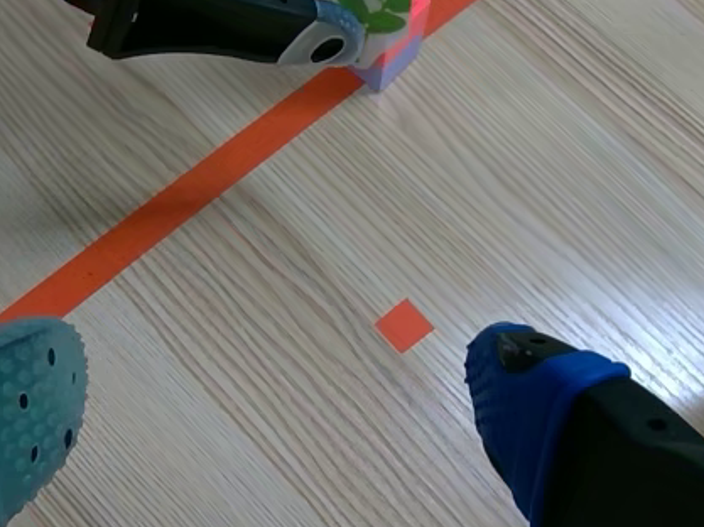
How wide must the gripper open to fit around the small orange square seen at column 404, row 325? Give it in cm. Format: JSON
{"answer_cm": 2.0}
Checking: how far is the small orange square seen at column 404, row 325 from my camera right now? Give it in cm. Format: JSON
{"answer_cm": 30.7}
